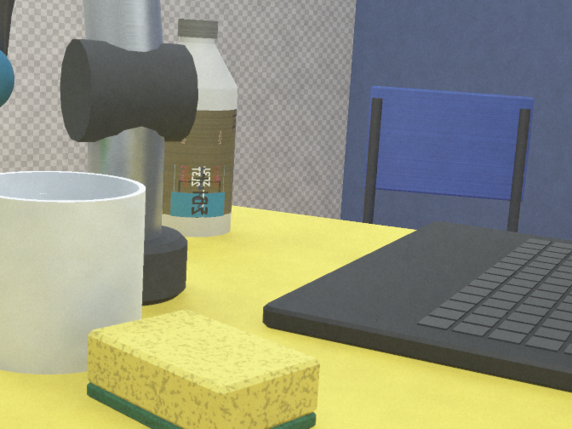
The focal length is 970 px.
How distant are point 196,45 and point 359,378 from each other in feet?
1.137

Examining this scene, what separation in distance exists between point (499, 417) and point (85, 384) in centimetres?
18.3

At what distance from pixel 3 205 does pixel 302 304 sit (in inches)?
6.98

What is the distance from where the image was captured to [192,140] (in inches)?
28.27

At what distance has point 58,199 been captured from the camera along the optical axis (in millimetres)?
507

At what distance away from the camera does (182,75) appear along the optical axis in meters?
0.545

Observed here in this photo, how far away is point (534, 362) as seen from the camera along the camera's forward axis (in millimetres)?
463

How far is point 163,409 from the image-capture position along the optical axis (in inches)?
15.06

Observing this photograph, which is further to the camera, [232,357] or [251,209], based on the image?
[251,209]

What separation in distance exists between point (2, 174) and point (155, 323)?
0.406 feet

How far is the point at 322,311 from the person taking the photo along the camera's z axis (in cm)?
52.3

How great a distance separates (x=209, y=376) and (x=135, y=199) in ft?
0.383

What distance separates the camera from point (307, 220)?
819mm

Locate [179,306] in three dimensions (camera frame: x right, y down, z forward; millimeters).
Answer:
(-61, 53, 556)

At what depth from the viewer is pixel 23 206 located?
0.427m

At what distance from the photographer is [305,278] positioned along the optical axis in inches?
24.94

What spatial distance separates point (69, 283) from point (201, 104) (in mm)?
301

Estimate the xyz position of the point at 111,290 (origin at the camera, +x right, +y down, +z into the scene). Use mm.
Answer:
(-80, 35, 449)

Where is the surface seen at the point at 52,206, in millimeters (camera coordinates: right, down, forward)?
(-102, -4, 427)
